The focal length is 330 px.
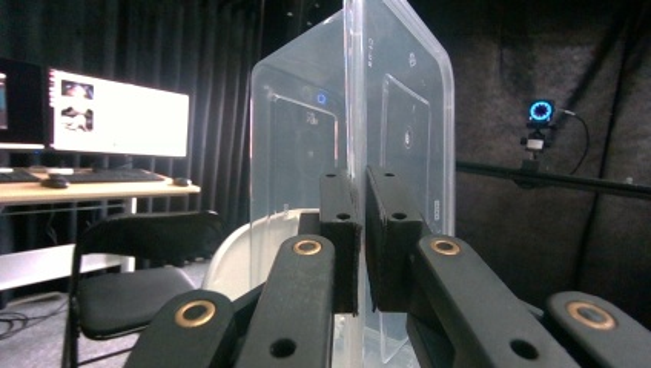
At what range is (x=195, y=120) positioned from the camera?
7.172 ft

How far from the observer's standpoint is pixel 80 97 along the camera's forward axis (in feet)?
4.937

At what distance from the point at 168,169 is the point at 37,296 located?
96.6 centimetres

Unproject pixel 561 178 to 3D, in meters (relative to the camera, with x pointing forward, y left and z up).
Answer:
(1.012, -0.720, 0.018)

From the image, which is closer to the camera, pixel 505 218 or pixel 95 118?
pixel 505 218

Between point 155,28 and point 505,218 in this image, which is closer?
point 505,218

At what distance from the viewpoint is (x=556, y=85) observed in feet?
3.596

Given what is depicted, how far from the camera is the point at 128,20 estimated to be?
1872mm

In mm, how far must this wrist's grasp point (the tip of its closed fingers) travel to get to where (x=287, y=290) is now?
57

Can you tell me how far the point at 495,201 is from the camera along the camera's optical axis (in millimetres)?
1196

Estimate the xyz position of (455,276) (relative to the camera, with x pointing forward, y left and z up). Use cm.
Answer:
(6.3, -2.5, -1.8)

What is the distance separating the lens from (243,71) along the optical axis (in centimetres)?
236.1

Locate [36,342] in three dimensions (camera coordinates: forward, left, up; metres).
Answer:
(1.469, 1.283, -0.702)

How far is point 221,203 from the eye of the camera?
7.861 feet

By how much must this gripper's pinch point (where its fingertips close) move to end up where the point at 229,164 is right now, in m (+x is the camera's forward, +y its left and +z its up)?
(2.271, 0.697, 0.148)

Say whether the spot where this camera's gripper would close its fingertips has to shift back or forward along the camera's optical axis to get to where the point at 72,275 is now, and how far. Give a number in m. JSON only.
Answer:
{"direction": "forward", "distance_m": 0.812}

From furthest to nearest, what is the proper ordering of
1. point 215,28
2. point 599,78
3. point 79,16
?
point 215,28, point 79,16, point 599,78

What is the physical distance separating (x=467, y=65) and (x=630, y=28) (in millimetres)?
461

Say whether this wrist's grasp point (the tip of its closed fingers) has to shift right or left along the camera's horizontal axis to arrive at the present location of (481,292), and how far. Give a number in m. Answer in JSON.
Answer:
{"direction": "right", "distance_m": 0.018}

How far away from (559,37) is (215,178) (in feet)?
6.642

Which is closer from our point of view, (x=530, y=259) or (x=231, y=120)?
(x=530, y=259)

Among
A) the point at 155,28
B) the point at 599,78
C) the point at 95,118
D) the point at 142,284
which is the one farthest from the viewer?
the point at 155,28

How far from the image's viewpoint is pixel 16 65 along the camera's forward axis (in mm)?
1343

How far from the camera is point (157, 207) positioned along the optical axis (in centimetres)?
206.5

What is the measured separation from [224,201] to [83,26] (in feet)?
4.221

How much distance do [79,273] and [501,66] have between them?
1515 mm

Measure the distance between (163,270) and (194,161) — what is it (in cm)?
102.9
